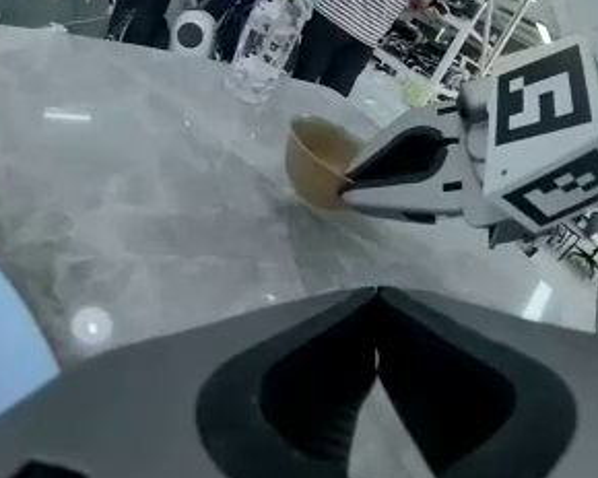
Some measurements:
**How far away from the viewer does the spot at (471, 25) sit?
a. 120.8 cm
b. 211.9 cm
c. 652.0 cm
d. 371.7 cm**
a.

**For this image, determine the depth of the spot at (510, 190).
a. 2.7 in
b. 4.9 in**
b.

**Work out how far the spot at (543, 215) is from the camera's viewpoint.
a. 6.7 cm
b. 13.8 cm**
b.

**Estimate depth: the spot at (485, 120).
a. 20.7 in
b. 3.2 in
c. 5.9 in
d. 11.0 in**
c.

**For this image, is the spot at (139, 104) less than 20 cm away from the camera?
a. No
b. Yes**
a.

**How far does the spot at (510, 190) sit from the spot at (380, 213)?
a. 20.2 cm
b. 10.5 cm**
b.

